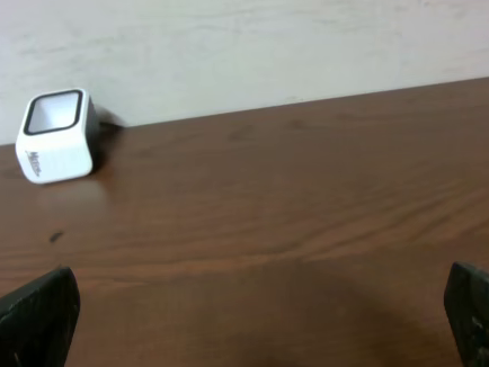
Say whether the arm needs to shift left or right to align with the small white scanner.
Left
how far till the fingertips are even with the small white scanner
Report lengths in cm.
Around 35.6 centimeters
